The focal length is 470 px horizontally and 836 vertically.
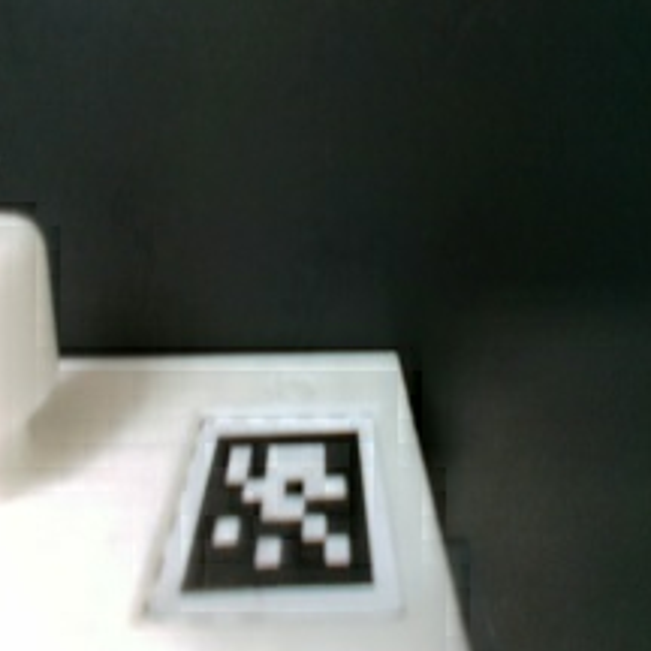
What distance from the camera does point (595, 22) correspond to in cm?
7.5

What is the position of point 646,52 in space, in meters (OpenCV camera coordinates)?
(0.052, -0.025, 0.076)

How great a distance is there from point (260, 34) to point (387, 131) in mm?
22

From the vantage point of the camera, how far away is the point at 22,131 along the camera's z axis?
7.9cm

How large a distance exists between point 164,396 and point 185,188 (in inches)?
0.78

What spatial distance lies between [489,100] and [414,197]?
15 mm

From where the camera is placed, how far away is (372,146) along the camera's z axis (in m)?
0.079

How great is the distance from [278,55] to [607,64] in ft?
0.174

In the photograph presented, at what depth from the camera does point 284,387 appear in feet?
0.256

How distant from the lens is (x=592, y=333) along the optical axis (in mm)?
86

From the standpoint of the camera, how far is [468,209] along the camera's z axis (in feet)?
0.266

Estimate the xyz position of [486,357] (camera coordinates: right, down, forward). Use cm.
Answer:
(2.9, 0.3, 8.7)

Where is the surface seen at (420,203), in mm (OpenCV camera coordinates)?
(16, -12, 81)

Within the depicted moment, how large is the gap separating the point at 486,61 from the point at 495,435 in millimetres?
39

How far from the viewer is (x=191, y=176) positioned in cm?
8.0

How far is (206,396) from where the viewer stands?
7.6 cm

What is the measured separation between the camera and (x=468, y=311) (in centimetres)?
8.5
